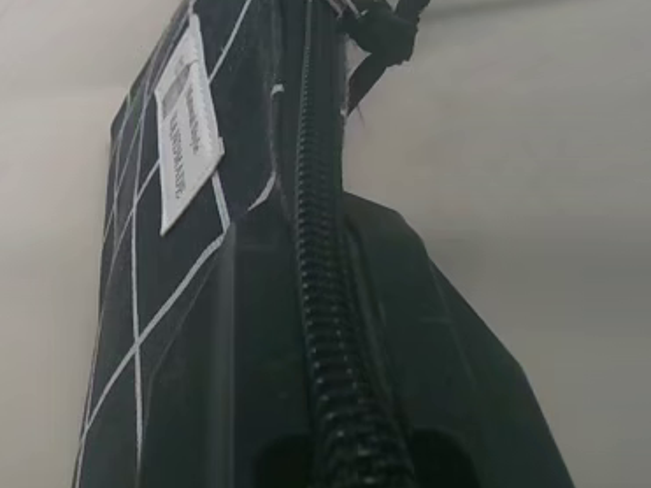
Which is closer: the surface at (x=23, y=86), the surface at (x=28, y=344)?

The surface at (x=28, y=344).

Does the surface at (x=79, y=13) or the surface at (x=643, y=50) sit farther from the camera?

Farther: the surface at (x=79, y=13)

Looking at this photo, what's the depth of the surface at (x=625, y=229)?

Looks like 17.8cm.

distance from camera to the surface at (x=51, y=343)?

It's roughly 20.4cm from the lens.

